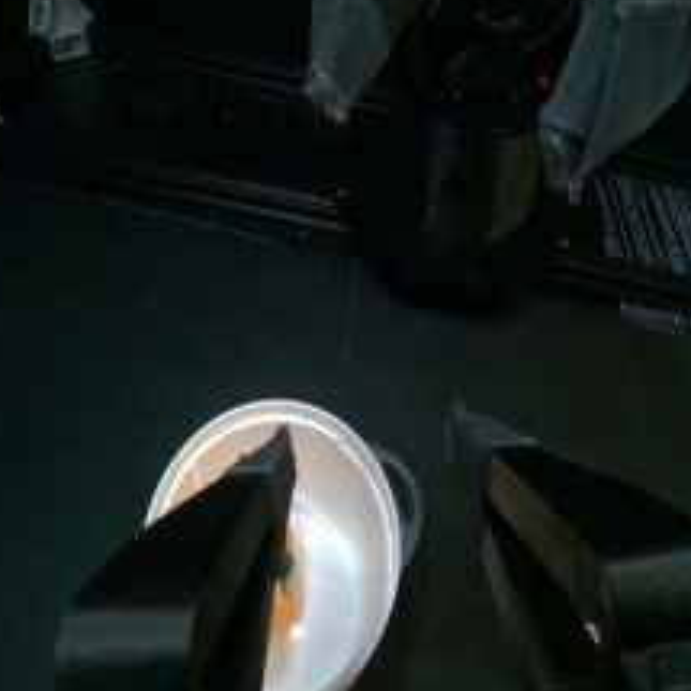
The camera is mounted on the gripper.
- depth to pixel (36, 197): 448 mm
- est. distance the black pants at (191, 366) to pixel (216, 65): Not in the image
- white pot pixel: (355, 496)
